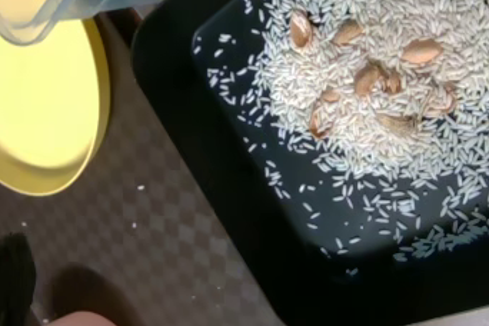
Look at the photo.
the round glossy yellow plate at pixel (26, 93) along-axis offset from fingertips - 25.0 centimetres
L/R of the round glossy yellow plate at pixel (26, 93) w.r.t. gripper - left
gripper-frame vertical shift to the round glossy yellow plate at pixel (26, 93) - 6.7 centimetres down
